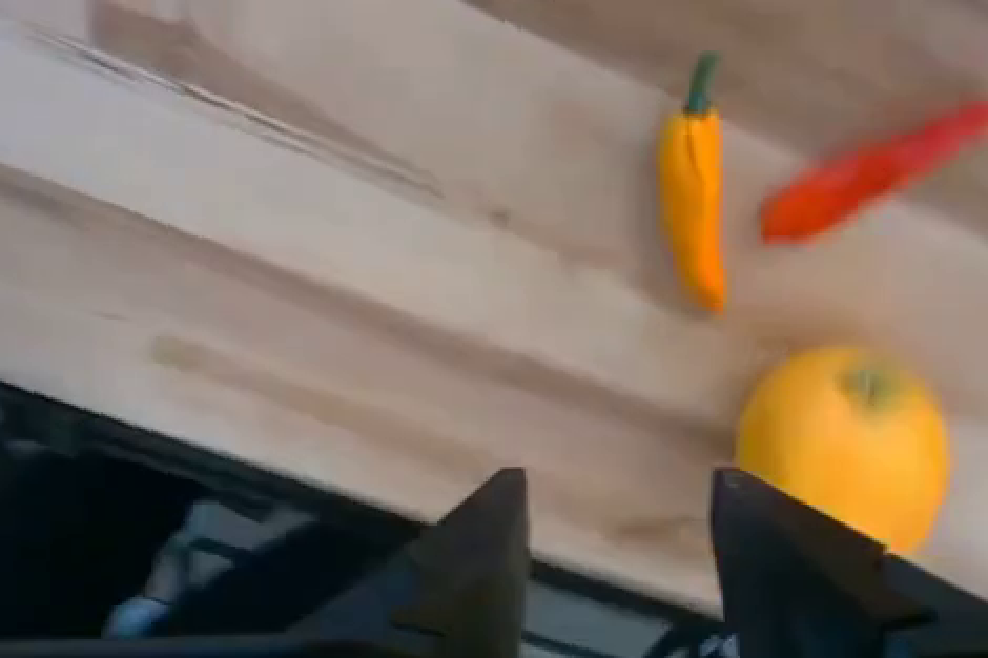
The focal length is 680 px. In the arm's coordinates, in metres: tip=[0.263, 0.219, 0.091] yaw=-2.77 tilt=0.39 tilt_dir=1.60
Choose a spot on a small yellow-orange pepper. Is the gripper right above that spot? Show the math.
Small yellow-orange pepper: at (692, 188)
Going straight down, the gripper lands at: (657, 218)
Error right in the picture ≈ 0.006 m
Error up in the picture ≈ 0.014 m
Picture right, in the arm's axes = (cos(yaw), sin(yaw)) = (cos(-2.77), sin(-2.77)) = (-0.932, -0.363)
Picture up, in the arm's axes = (-sin(yaw), cos(yaw)) = (0.363, -0.932)
Move = error right · picture right + error up · picture up = 0.006 · (-0.932, -0.363) + 0.014 · (0.363, -0.932) = (-0.001, -0.015) m
Goal = tip + move = (0.263, 0.219) + (-0.001, -0.015) = (0.262, 0.204) m
Length of the move = √((-0.001)² + (-0.015)²) = 0.015 m
Lined up (within 0.02 m)? 0.015 < 0.02, so yes
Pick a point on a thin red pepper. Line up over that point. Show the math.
Thin red pepper: at (881, 162)
Going straight down, the gripper lands at: (657, 218)
Error right in the picture ≈ 0.049 m
Error up in the picture ≈ 0.021 m
Picture right, in the arm's axes = (cos(yaw), sin(yaw)) = (cos(-2.77), sin(-2.77)) = (-0.932, -0.363)
Picture up, in the arm's axes = (-sin(yaw), cos(yaw)) = (0.363, -0.932)
Move = error right · picture right + error up · picture up = 0.049 · (-0.932, -0.363) + 0.021 · (0.363, -0.932) = (-0.038, -0.037) m
Goal = tip + move = (0.263, 0.219) + (-0.038, -0.037) = (0.225, 0.182) m
Length of the move = √((-0.038)² + (-0.037)²) = 0.053 m
Lined up before the move (within 0.02 m)? 0.053 ≥ 0.02, so no
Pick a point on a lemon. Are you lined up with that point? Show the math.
Lemon: at (844, 446)
Going straight down, the gripper lands at: (657, 218)
Error right in the picture ≈ 0.050 m
Error up in the picture ≈ -0.039 m
Picture right, in the arm's axes = (cos(yaw), sin(yaw)) = (cos(-2.77), sin(-2.77)) = (-0.932, -0.363)
Picture up, in the arm's axes = (-sin(yaw), cos(yaw)) = (0.363, -0.932)
Move = error right · picture right + error up · picture up = 0.050 · (-0.932, -0.363) + (-0.039) · (0.363, -0.932) = (-0.061, 0.018) m
Goal = tip + move = (0.263, 0.219) + (-0.061, 0.018) = (0.202, 0.237) m
Length of the move = √((-0.061)² + 0.018²) = 0.064 m
Lined up (within 0.02 m)? 0.064 ≥ 0.02, so no
